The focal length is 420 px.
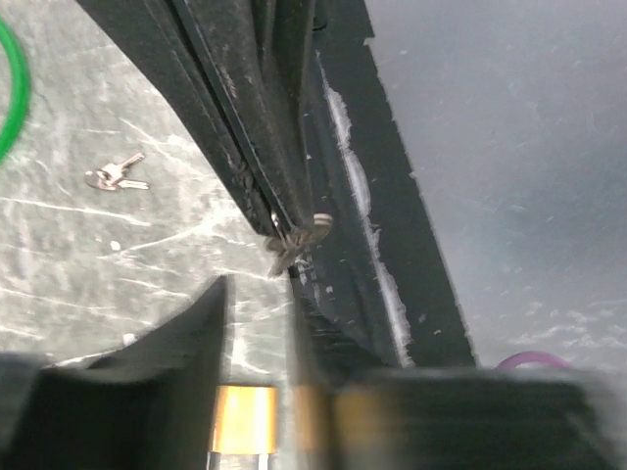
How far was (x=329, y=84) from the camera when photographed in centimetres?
39.5

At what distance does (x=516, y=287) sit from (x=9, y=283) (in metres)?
0.41

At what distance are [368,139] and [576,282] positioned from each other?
20.7 cm

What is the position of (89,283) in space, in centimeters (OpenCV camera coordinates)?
(-18.0, 3.9, 32.5)

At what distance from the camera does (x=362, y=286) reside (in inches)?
13.51

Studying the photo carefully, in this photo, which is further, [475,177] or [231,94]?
[475,177]

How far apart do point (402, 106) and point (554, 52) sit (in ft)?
0.56

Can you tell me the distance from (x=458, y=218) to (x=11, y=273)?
0.37 metres

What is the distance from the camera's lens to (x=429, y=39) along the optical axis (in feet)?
1.39

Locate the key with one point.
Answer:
(296, 246)

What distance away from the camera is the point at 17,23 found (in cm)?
39.1

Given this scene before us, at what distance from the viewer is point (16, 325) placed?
30.9cm

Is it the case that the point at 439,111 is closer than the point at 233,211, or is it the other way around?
the point at 233,211

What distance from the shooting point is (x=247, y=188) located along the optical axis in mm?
94

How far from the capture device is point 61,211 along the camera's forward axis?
34.0 centimetres

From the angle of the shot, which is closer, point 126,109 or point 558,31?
point 126,109

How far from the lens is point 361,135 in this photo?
0.38 m

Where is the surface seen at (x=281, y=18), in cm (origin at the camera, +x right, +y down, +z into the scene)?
(-0.8, -5.6, 10.8)
